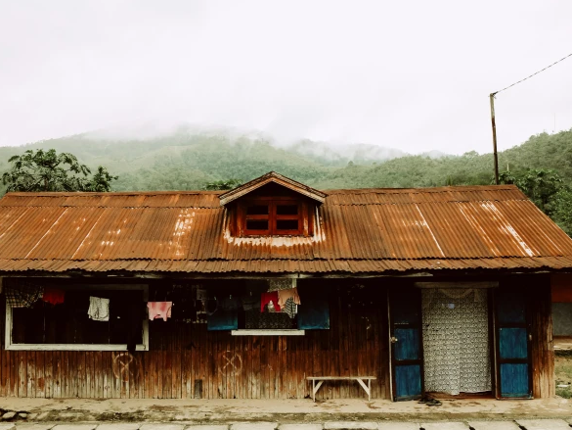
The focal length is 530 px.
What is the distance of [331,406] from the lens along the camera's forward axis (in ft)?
36.5

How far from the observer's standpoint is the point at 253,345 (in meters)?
11.7

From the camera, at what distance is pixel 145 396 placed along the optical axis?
11.6 m

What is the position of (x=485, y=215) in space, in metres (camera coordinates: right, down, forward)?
(4.82, 0.03, 13.17)

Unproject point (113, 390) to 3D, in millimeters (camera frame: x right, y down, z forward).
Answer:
(-3829, 3896, 11672)

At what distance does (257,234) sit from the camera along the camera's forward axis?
40.9ft

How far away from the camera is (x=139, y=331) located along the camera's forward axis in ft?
38.5

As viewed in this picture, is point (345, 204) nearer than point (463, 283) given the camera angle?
No

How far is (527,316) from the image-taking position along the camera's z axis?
11649 mm

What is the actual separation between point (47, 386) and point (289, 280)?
19.6 feet

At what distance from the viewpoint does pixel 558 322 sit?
20.0 m

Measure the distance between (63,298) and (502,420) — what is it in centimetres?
927

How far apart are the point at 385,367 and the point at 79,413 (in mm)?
6444

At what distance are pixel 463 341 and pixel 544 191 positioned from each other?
3667 centimetres

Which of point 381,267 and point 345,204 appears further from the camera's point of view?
point 345,204

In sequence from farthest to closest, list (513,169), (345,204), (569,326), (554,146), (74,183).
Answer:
(554,146) > (513,169) > (74,183) > (569,326) > (345,204)

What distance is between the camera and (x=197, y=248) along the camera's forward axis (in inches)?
471

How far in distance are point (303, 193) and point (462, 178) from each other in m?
42.6

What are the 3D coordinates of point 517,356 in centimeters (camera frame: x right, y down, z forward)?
(491, 299, 1156)

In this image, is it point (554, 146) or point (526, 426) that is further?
point (554, 146)

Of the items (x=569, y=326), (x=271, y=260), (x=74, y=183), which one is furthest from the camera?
(x=74, y=183)

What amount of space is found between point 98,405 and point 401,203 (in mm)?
8648

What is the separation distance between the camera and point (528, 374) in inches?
455
